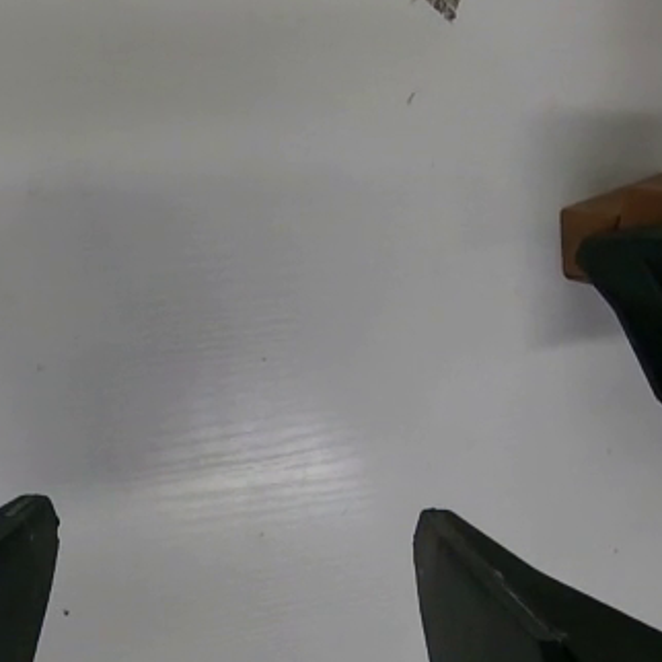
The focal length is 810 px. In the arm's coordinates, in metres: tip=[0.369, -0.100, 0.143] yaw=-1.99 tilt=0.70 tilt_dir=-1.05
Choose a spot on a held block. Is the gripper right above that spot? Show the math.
Held block: at (640, 221)
Going straight down, the gripper lands at: (68, 360)
Error right in the image ≈ 0.207 m
Error up in the image ≈ 0.040 m
Image right, in the arm's axes = (cos(yaw), sin(yaw)) = (cos(-1.99), sin(-1.99)) = (-0.407, -0.913)
Image up, in the arm's axes = (-sin(yaw), cos(yaw)) = (0.913, -0.407)
Move = error right × image right + error up × image up = 0.207 × (-0.407, -0.913) + 0.040 × (0.913, -0.407) = (-0.048, -0.205) m
New position = tip + move = (0.369, -0.100) + (-0.048, -0.205) = (0.321, -0.305) m
Distance to move = √((-0.048)² + (-0.205)²) = 0.211 m
Lined up (within 0.02 m)? 0.211 ≥ 0.02, so no
